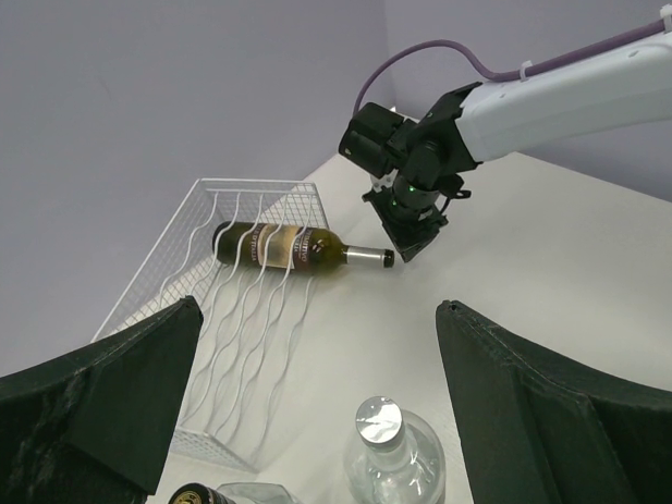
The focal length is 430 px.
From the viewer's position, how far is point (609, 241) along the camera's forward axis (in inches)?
24.96

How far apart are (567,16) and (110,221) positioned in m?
0.741

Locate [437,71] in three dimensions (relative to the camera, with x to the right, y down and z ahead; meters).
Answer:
(0.202, -0.360, 0.850)

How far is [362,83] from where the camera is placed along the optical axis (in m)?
0.878

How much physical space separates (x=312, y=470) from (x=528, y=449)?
1.591 ft

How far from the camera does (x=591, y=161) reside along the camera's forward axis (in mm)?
742

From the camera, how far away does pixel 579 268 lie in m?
0.613

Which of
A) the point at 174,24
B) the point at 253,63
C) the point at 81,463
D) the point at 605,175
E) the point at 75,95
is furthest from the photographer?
the point at 605,175

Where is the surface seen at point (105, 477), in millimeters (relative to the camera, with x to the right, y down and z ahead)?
(-49, 48, 89)

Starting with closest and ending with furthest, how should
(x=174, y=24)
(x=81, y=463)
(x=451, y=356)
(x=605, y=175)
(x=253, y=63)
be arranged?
(x=81, y=463)
(x=451, y=356)
(x=174, y=24)
(x=253, y=63)
(x=605, y=175)

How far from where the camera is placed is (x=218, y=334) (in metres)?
0.657

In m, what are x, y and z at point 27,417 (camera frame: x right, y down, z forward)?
(-0.049, 0.026, 0.067)

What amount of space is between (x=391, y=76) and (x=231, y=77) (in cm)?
41.0

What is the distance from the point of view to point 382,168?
0.483 meters

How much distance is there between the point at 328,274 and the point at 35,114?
0.443 metres

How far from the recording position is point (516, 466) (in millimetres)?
86

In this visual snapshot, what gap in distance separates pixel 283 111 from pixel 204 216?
0.773ft

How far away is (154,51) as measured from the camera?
1.873ft

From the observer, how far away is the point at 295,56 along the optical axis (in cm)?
73.5

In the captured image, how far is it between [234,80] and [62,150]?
0.270 metres

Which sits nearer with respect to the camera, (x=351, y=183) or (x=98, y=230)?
(x=98, y=230)

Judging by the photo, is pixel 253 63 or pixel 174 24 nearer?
pixel 174 24

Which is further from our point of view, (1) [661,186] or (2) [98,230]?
(1) [661,186]
